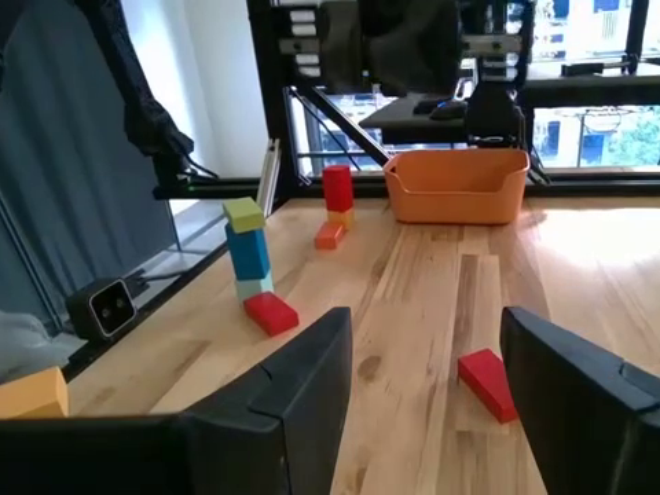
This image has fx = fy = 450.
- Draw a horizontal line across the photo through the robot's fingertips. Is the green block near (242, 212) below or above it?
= above
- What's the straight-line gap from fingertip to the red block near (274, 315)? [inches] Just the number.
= 13.4
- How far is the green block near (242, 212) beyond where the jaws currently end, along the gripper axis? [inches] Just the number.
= 12.3
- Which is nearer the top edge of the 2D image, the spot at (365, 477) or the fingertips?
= the fingertips
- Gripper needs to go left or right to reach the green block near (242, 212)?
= left
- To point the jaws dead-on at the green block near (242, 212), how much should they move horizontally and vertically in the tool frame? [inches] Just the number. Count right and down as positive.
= -6.0, 2.4
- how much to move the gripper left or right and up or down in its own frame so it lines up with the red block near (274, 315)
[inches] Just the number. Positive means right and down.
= -4.8, 6.0
